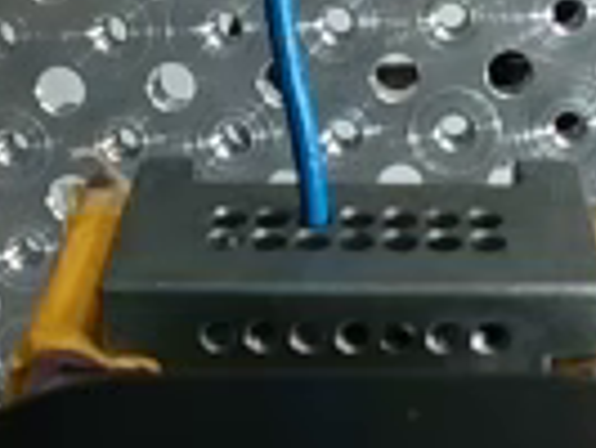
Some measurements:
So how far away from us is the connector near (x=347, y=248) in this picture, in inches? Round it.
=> approximately 5 in
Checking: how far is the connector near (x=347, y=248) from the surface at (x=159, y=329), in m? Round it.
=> approximately 0.02 m
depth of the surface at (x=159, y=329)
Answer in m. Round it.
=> approximately 0.12 m
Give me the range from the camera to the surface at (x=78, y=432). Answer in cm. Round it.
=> approximately 9 cm
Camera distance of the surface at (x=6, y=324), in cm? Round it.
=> approximately 25 cm
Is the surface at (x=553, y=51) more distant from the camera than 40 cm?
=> no
